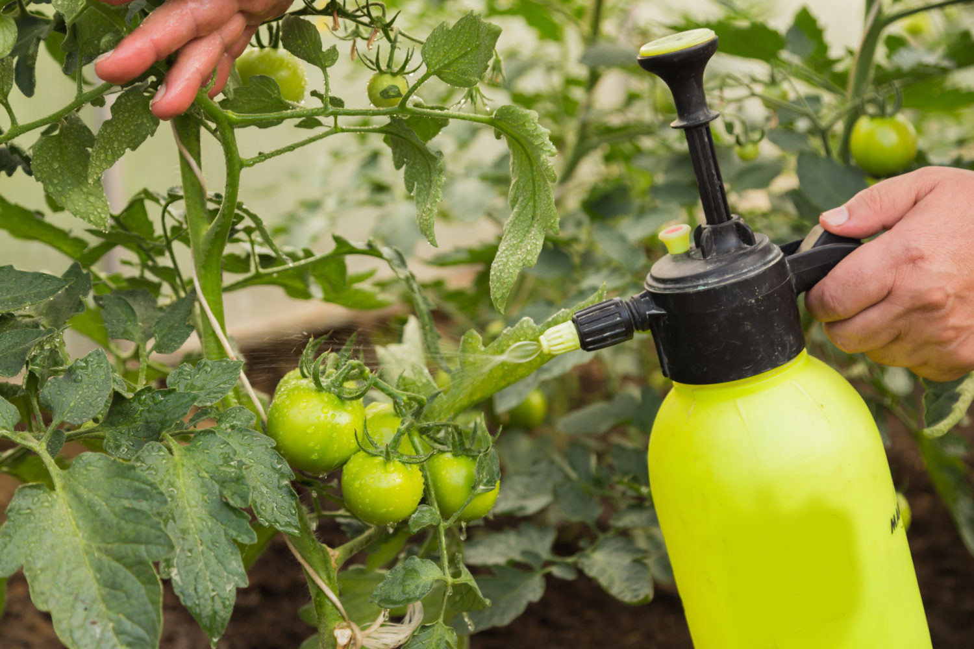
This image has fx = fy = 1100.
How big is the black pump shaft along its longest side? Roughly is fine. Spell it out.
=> one hundred thirteen millimetres
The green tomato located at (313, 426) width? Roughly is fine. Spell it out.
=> fifty-eight millimetres
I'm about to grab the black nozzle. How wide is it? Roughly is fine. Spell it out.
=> twenty-seven millimetres
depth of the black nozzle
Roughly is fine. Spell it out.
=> six hundred sixty-one millimetres
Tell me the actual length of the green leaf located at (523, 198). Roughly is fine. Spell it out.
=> one hundred twenty-four millimetres
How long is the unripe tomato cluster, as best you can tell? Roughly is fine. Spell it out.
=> one hundred forty-three millimetres
